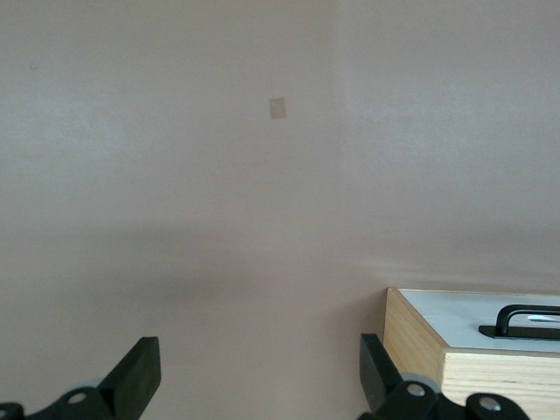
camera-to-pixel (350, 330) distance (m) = 0.553
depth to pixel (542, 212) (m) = 0.525
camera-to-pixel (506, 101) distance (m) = 0.506
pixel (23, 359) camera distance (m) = 0.569
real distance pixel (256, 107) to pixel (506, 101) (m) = 0.376
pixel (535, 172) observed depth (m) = 0.518
